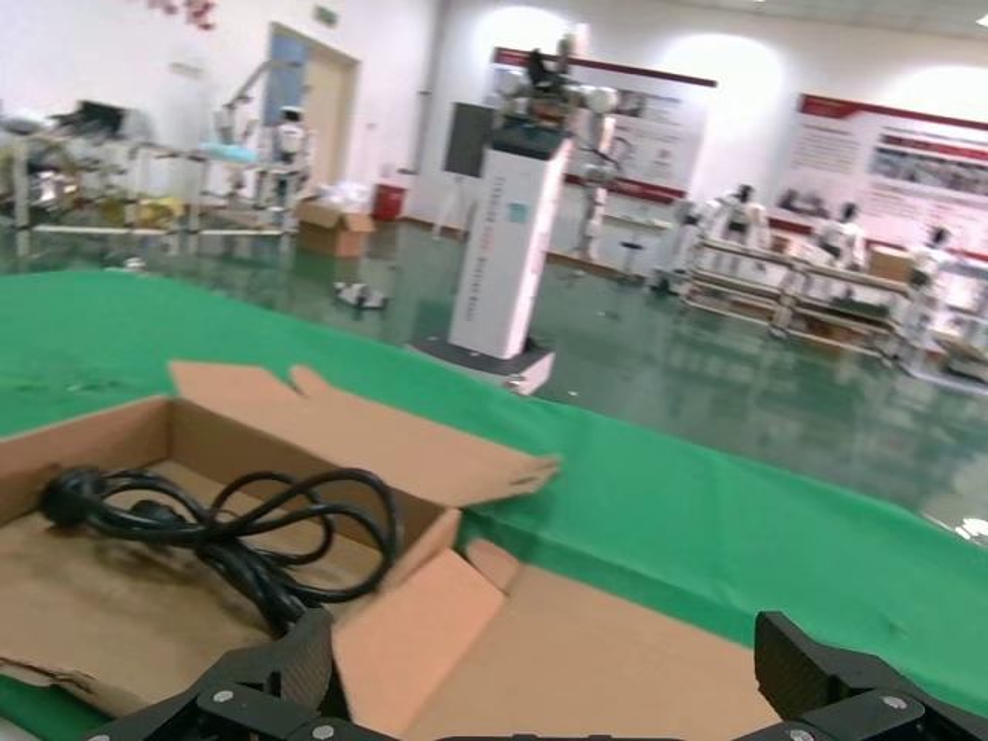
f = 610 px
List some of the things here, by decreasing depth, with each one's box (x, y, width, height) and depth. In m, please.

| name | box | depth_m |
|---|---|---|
| red bin | [372, 184, 34, 38] | 7.156 |
| white humanoid robot | [648, 199, 54, 96] | 6.401 |
| wall poster board | [485, 48, 231, 154] | 6.276 |
| brown cardboard box | [770, 233, 23, 22] | 6.102 |
| white humanoid robot | [701, 185, 69, 90] | 6.027 |
| white humanoid robot | [806, 202, 62, 99] | 5.881 |
| metal rack | [682, 239, 227, 121] | 5.868 |
| white robot | [272, 107, 41, 60] | 5.712 |
| white humanoid robot | [258, 107, 57, 101] | 5.701 |
| brown cardboard box | [868, 245, 46, 38] | 5.698 |
| metal rack | [12, 134, 289, 132] | 5.694 |
| wall poster board | [770, 96, 218, 160] | 5.666 |
| white humanoid robot | [902, 227, 55, 119] | 5.548 |
| brown cardboard box | [296, 201, 79, 57] | 5.506 |
| white robot | [573, 88, 57, 174] | 2.649 |
| white robot | [412, 34, 206, 360] | 2.422 |
| black power cable | [40, 468, 361, 166] | 0.349 |
| open cardboard box | [0, 363, 775, 376] | 0.328 |

